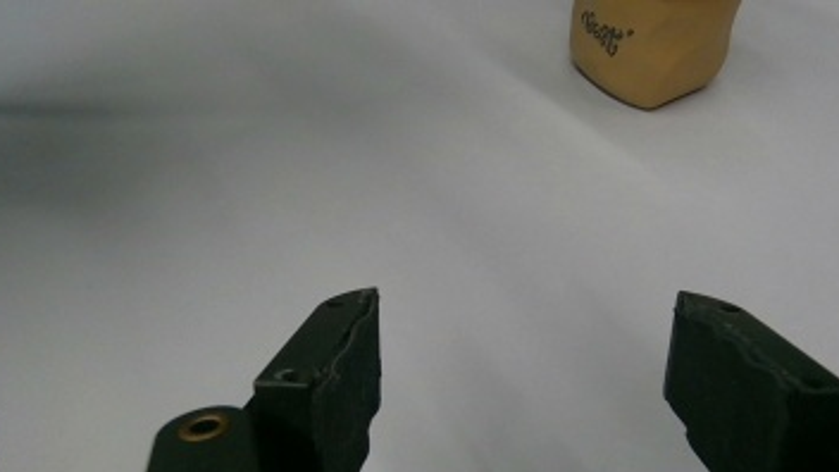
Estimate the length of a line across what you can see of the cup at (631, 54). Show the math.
Actual size ≈ 7.9 cm
Endpoints: (570, 54), (725, 54)
Size in pixels = 725 - 570 = 155 px
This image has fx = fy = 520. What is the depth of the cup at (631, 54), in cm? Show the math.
Distance from the camera = focal length × actual size / size in pixels = 520 × 7.9 / 155 = 26.5 cm
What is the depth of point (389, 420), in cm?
18.0
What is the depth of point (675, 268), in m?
0.21
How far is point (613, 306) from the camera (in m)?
0.20
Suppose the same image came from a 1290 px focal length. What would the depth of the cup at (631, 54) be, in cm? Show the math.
Distance from the camera = focal length × actual size / size in pixels = 1290 × 7.9 / 155 = 65.7 cm
